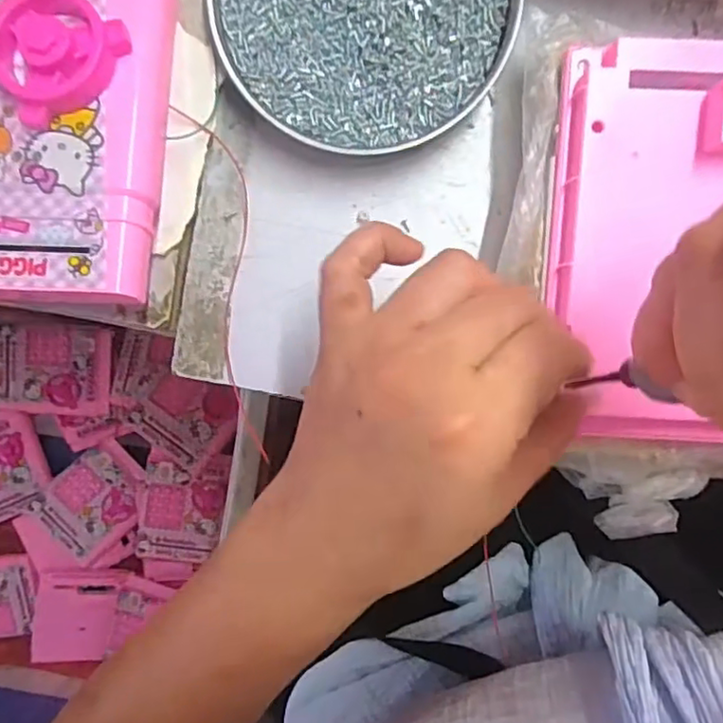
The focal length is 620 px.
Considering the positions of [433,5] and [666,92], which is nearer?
[666,92]

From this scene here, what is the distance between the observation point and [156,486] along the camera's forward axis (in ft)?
2.84

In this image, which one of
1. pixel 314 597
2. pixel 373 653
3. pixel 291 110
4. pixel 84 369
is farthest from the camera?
pixel 84 369

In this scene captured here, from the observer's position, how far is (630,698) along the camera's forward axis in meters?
0.22

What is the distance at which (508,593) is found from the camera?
0.37m

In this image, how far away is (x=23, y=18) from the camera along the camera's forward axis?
265 millimetres

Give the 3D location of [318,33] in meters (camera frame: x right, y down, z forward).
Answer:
(-0.020, -0.150, 0.300)

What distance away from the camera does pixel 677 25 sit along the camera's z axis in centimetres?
31.4

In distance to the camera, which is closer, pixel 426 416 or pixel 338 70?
pixel 426 416

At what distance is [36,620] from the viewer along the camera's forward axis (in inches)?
36.60

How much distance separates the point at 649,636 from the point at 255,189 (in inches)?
10.78

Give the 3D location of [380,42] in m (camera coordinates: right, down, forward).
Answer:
(0.009, -0.146, 0.301)

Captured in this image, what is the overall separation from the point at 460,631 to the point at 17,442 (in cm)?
82.8

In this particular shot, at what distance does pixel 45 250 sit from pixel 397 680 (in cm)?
30.2

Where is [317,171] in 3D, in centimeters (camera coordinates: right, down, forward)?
(-2.2, -9.2, 31.5)

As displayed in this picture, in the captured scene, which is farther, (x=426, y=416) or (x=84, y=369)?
(x=84, y=369)

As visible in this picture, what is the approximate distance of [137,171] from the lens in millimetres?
270

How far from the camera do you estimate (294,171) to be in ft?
1.03

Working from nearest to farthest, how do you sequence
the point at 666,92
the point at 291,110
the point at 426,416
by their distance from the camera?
the point at 426,416 < the point at 666,92 < the point at 291,110

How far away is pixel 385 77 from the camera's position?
0.990 feet

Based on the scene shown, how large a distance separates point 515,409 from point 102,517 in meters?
0.88

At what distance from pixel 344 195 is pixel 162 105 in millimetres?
91

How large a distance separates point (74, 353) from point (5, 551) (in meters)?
0.35
